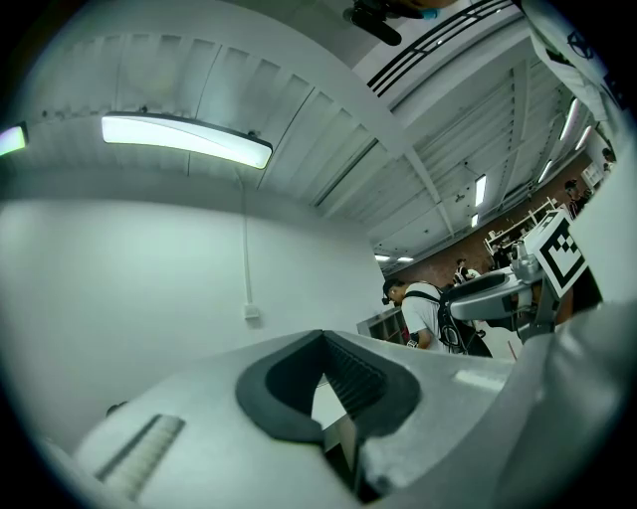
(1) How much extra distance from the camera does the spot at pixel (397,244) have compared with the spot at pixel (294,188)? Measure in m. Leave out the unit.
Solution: 2.52
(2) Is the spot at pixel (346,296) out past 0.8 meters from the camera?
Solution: Yes.
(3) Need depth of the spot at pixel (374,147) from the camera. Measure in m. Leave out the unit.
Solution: 1.29
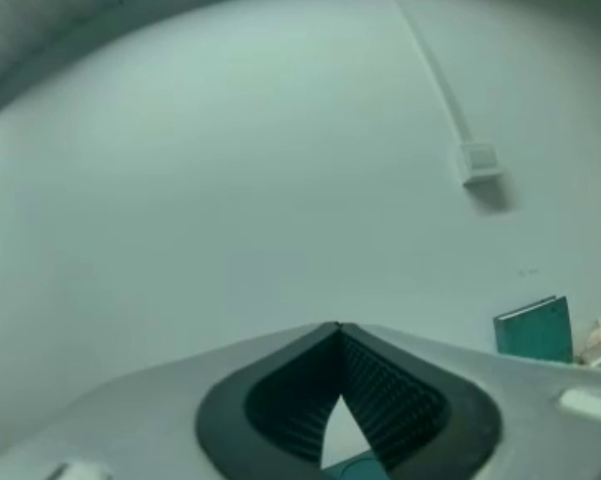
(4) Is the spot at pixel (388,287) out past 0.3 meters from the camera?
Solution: Yes.
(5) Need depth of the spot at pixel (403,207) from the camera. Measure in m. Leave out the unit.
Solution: 0.48
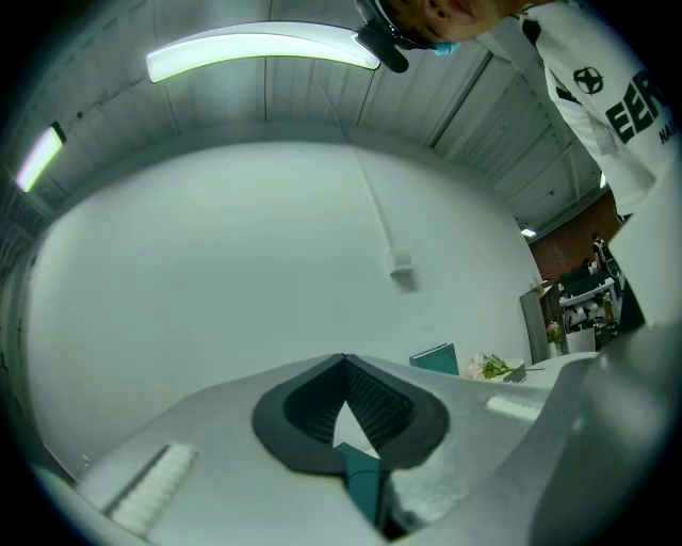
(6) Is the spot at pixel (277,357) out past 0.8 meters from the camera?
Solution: No.
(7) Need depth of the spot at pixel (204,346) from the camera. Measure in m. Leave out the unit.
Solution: 0.35
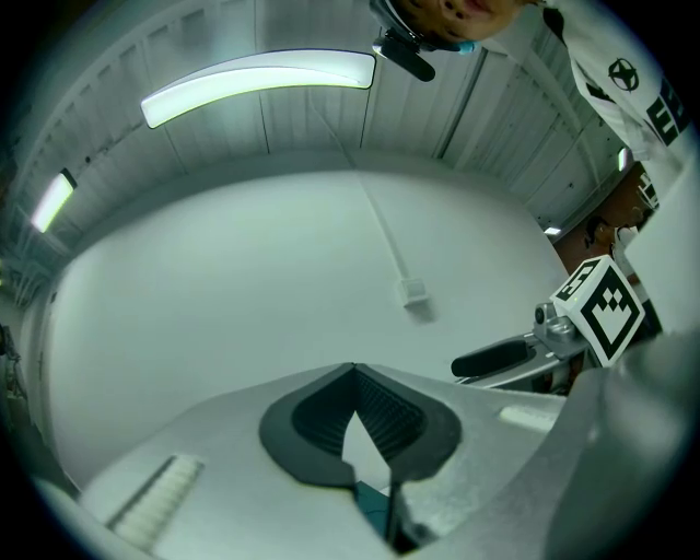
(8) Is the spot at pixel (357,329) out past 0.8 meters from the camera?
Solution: No.
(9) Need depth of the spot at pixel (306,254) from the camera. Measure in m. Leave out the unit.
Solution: 0.60
